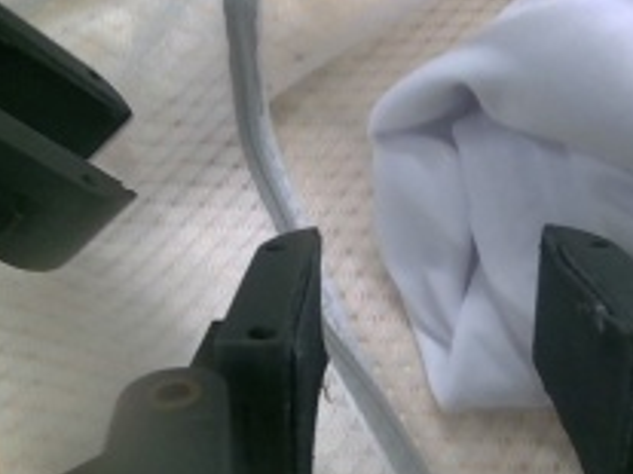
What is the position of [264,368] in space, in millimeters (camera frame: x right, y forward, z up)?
(-5, 73, -14)

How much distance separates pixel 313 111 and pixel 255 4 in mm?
35

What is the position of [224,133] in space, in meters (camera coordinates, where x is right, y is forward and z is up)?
(-0.026, 0.195, 0.030)

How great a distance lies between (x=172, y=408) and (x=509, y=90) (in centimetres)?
9.3

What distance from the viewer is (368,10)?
0.204 m

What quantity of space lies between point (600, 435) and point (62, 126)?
130 mm

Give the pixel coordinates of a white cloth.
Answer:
(625, 117)

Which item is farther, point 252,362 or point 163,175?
point 163,175

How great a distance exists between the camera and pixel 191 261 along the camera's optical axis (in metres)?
0.185

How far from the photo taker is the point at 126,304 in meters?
0.181

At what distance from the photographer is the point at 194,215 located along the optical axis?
0.621 ft

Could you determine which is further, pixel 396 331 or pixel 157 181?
pixel 157 181

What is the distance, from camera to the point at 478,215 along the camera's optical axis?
14.3 cm

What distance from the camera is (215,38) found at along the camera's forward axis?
19.4cm

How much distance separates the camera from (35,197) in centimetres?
13.0

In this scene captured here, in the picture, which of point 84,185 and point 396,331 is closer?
point 84,185

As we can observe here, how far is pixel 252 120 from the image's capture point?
0.642ft
